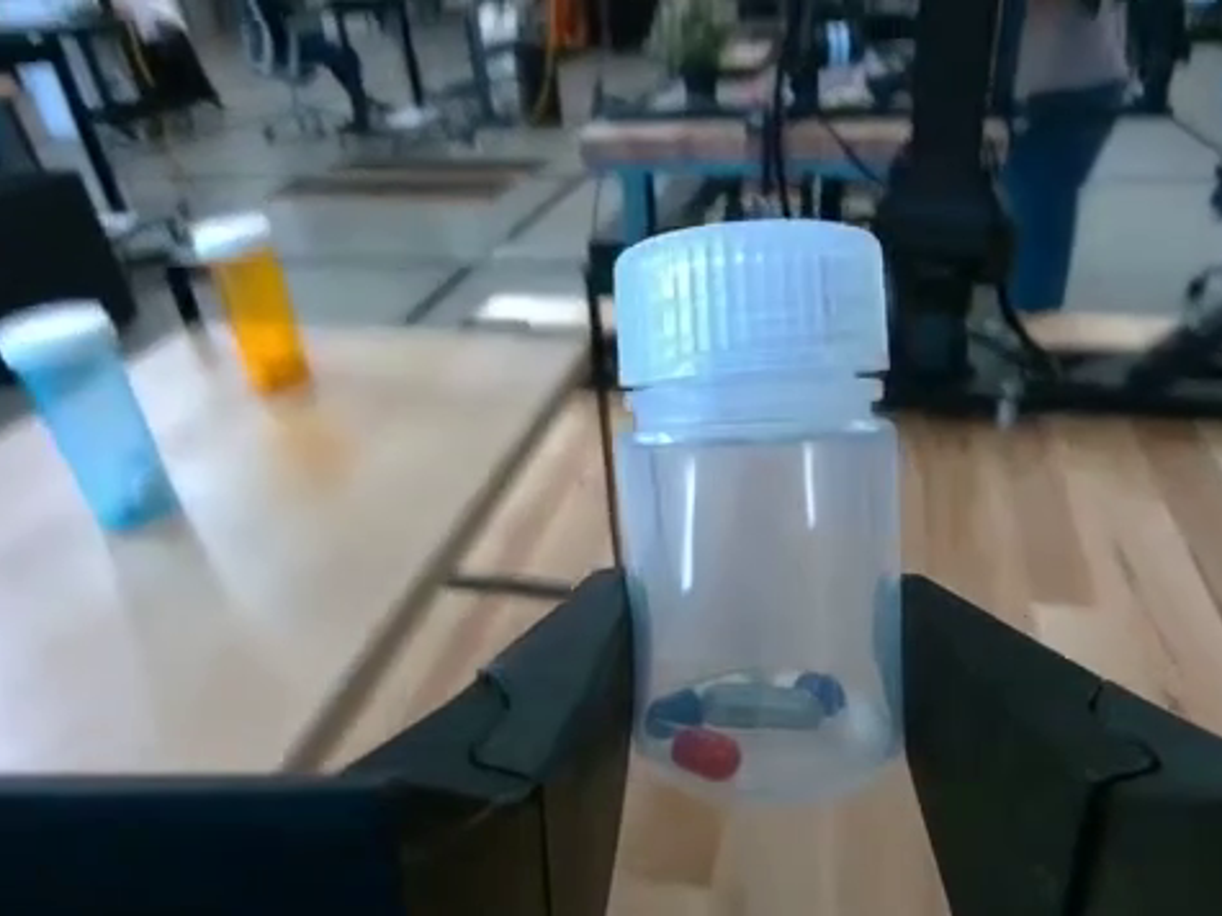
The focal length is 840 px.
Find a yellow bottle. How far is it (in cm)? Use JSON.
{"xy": [235, 253], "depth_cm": 29.9}
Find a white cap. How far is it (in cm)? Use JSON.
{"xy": [749, 297], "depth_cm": 9.1}
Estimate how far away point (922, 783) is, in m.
0.092
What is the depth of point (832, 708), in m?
0.091
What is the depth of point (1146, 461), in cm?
52.2
